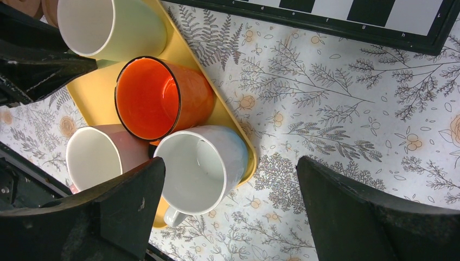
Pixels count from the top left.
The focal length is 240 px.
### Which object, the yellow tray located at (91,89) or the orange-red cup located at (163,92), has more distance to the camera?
yellow tray

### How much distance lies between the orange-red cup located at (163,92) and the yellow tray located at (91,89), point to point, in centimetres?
14.9

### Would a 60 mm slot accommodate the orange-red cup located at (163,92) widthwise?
No

